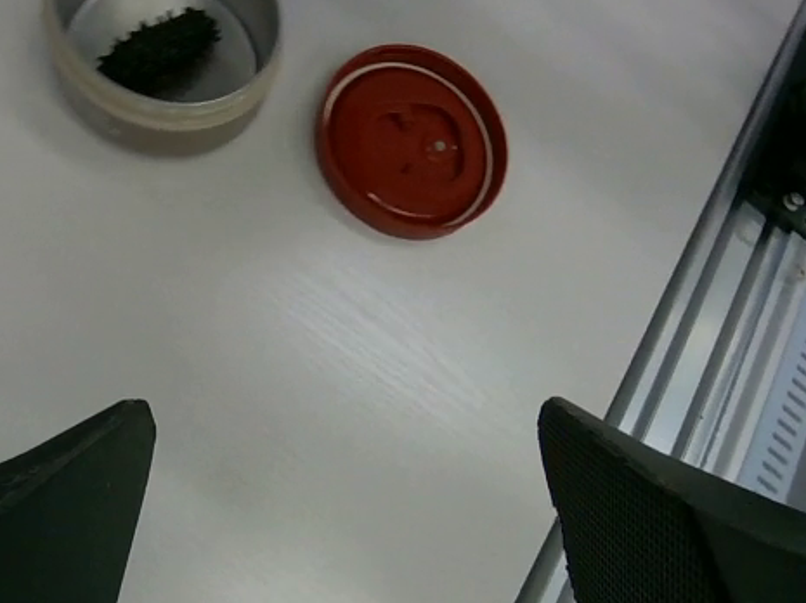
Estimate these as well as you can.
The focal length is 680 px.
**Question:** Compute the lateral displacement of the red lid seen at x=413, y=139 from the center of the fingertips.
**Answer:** 43 mm to the right, roughly.

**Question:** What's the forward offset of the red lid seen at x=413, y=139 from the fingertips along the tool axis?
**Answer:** 265 mm forward.

